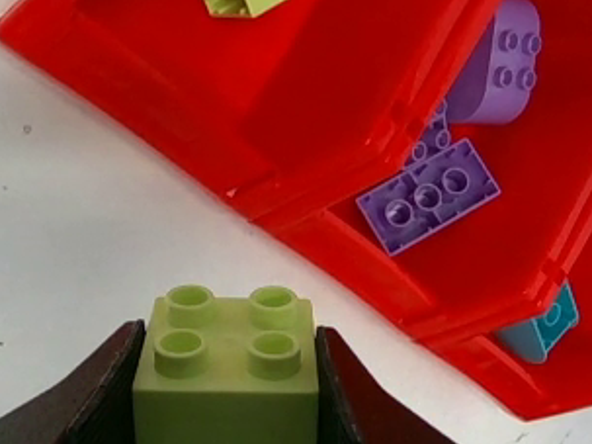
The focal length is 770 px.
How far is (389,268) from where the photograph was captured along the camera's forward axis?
33.6 centimetres

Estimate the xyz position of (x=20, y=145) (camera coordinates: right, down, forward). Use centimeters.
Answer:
(-10.0, -2.8, 27.3)

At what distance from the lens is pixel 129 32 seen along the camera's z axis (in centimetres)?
28.5

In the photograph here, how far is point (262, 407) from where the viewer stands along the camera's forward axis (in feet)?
0.395

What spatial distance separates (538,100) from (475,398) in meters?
0.185

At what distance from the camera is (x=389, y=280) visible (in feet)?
1.122

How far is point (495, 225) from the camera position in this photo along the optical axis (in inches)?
14.42

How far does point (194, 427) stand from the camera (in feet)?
0.401

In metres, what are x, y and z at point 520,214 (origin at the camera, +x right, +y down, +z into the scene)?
(0.104, -0.003, 0.360)

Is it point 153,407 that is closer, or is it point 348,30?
point 153,407

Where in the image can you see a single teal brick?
[542, 325]

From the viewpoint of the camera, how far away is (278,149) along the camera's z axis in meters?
0.296

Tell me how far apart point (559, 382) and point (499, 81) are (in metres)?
0.187

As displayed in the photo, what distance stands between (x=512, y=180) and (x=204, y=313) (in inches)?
10.52

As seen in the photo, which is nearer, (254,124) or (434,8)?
(434,8)

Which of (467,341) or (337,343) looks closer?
(337,343)

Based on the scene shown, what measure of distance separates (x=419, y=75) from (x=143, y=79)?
0.096 metres

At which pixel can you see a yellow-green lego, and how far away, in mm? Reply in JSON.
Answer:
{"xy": [225, 378], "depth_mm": 122}

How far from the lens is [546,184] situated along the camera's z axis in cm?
35.9
